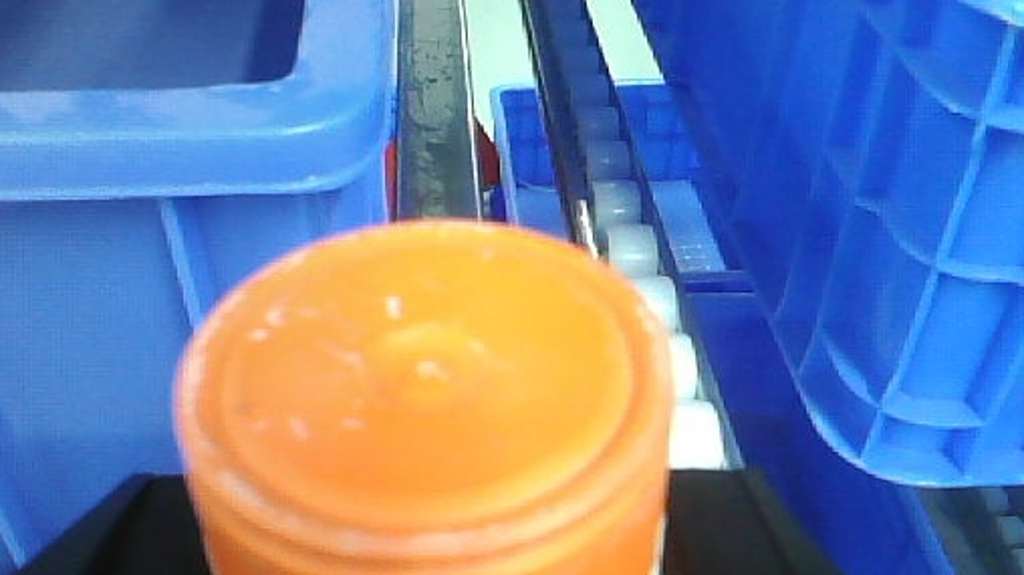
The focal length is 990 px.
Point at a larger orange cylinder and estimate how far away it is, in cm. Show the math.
Pixel: (424, 380)
Endpoints: (192, 499), (666, 499)
Apparent size = 666 − 192 = 474 px
True size ≈ 4.0 cm
Distance = focal length × true size ÷ apparent size = 990 × 4.0 ÷ 474 = 8.4 cm
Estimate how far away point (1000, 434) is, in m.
0.31
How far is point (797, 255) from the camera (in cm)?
34.7
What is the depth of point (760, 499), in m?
0.10
